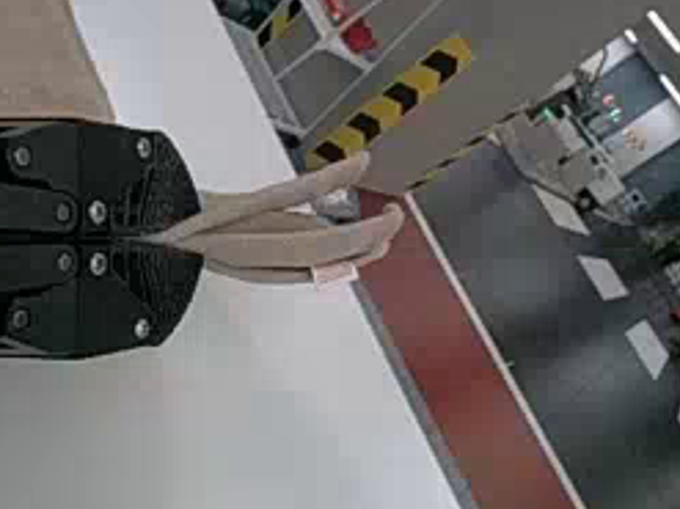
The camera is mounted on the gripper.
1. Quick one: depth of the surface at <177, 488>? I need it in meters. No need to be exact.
~0.3 m
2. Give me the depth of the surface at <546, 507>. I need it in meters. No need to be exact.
~2.6 m
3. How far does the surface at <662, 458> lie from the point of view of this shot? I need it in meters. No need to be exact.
~4.3 m
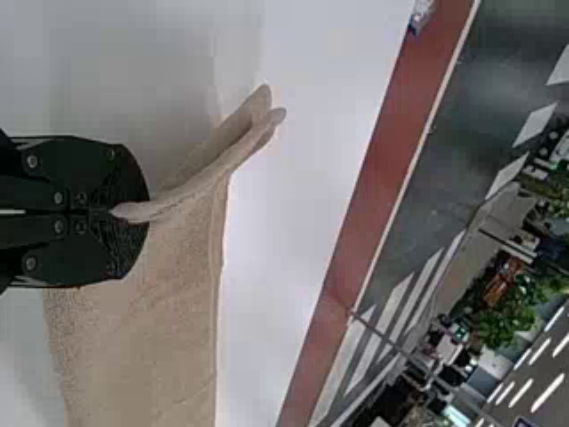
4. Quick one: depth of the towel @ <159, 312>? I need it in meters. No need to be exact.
~0.4 m
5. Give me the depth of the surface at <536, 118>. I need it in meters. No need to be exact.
~6.0 m
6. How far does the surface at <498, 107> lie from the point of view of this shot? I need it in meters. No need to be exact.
~4.2 m
